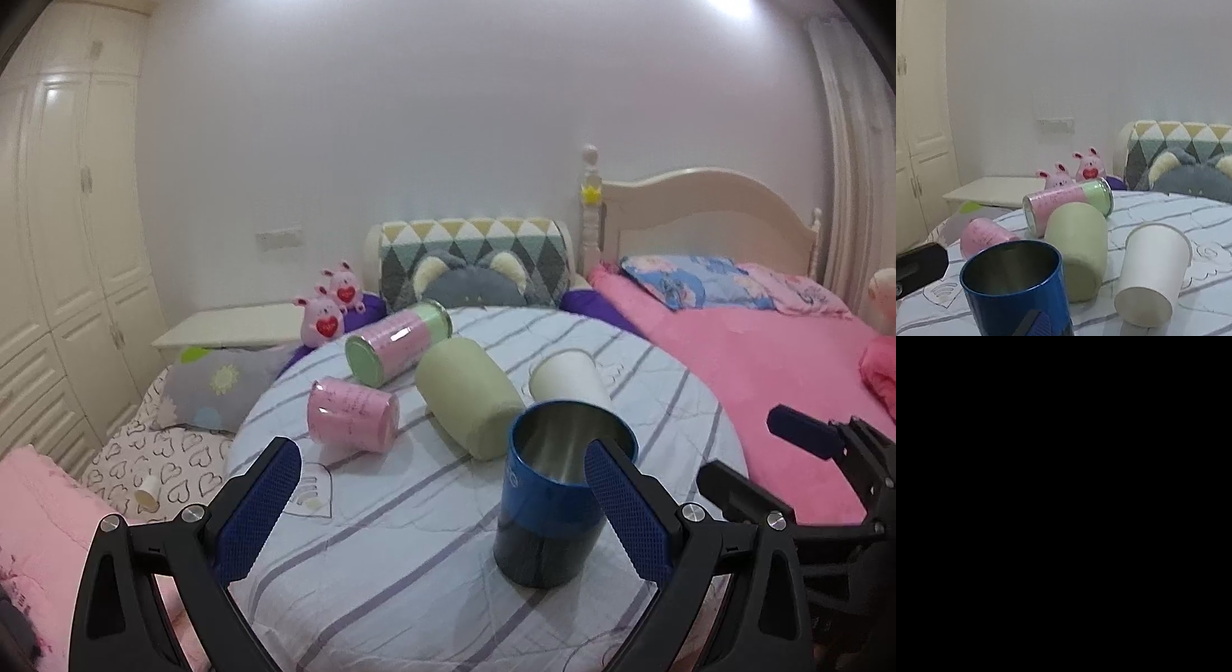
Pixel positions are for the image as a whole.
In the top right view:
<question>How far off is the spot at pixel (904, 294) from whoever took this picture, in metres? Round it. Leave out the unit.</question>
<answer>0.11</answer>
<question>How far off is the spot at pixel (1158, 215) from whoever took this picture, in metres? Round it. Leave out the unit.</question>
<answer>0.48</answer>
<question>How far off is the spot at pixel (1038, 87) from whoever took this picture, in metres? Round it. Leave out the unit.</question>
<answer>1.65</answer>
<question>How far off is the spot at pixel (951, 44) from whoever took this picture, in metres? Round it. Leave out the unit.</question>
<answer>1.98</answer>
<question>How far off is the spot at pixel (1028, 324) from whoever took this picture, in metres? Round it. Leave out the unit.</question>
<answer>0.10</answer>
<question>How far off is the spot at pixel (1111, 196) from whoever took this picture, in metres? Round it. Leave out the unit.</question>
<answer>0.48</answer>
